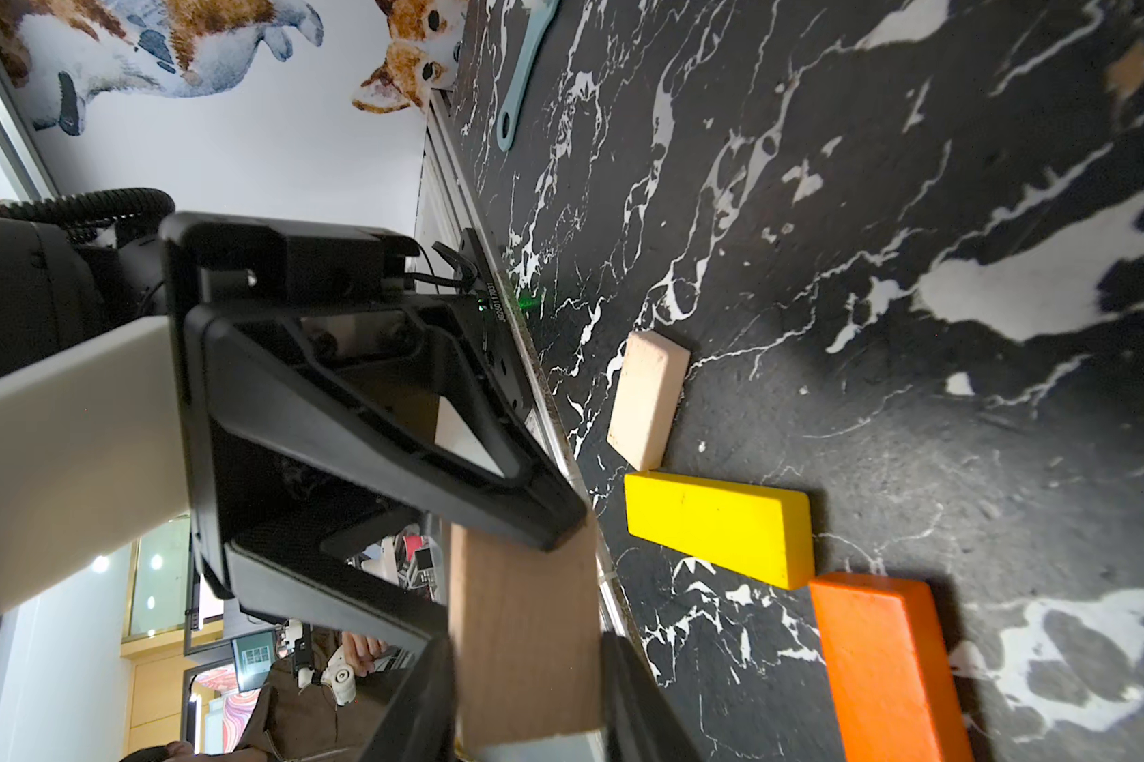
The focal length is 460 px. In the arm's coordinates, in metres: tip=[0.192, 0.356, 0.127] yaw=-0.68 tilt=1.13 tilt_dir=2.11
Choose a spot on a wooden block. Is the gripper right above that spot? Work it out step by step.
Wooden block: pixel (521, 587)
Where the gripper would land: (866, 544)
Gap right in the image ≈ 0.003 m
Gap up in the image ≈ 0.018 m (as if seen from straight overhead; perspective puts the point's pixel below the landing spot)
Image right, in the arm's axes = (cos(yaw), sin(yaw)) = (cos(-0.68), sin(-0.68)) = (0.778, -0.629)
Image up, in the arm's axes = (-sin(yaw), cos(yaw)) = (0.629, 0.778)
Move = gap right × image right + gap up × image up = 0.003 × (0.778, -0.629) + 0.018 × (0.629, 0.778) = (0.014, 0.012) m
Target = tip + move = (0.192, 0.356) + (0.014, 0.012) = (0.206, 0.368) m
Distance to move = √(0.014² + 0.012²) = 0.018 m
Lined up (within 0.02 m)? 0.018 < 0.02, so yes
